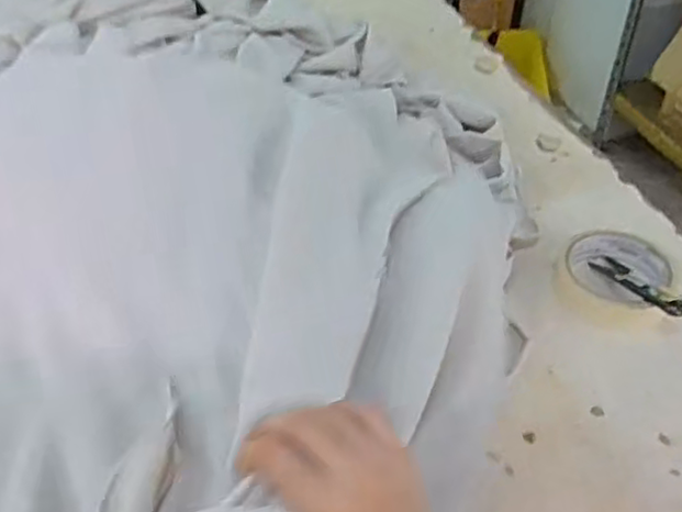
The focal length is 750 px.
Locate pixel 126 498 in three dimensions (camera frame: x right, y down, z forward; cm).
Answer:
(-11.7, 13.3, 42.0)

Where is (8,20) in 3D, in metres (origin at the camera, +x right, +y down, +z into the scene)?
(-0.300, -0.212, 0.696)

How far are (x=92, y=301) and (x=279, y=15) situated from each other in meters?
0.381

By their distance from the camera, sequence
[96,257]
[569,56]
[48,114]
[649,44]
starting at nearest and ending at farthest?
1. [96,257]
2. [48,114]
3. [649,44]
4. [569,56]

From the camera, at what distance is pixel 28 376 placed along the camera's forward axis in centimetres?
49.7

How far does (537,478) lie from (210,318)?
0.230m

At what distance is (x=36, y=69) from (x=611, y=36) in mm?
1565

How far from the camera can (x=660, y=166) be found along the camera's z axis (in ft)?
5.985

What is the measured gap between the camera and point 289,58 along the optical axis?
0.708 meters

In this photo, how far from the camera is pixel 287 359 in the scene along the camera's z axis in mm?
465

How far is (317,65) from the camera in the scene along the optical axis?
716 millimetres

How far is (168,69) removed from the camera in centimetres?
61.6

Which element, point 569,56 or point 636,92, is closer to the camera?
point 636,92

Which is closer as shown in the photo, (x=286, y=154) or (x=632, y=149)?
(x=286, y=154)

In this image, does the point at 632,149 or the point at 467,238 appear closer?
the point at 467,238

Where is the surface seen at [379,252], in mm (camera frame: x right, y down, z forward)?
(27, -3, 527)

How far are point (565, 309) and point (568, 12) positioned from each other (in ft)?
5.525

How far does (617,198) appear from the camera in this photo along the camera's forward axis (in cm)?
66.3

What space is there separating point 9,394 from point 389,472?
0.863ft

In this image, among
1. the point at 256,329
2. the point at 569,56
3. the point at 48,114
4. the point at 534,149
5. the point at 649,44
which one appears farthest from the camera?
the point at 569,56

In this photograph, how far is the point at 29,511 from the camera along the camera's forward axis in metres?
0.451

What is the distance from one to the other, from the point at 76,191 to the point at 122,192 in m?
0.035

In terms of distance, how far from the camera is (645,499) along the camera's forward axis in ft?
1.489
